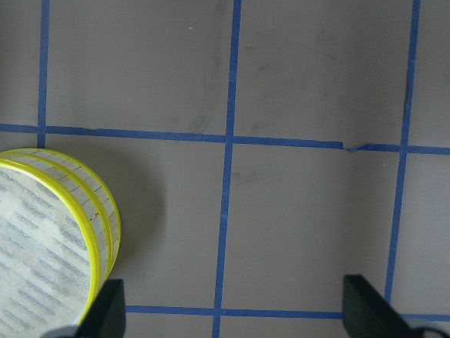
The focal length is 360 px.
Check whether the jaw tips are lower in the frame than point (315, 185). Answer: Yes.
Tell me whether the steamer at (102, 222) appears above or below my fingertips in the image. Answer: The steamer at (102, 222) appears above the fingertips in the image.
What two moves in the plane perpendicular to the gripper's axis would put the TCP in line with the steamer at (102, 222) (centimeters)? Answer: It's 12.6 centimeters to the left and 4.1 centimeters down.
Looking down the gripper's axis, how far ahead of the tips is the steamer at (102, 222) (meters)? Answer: Approx. 0.236 meters.
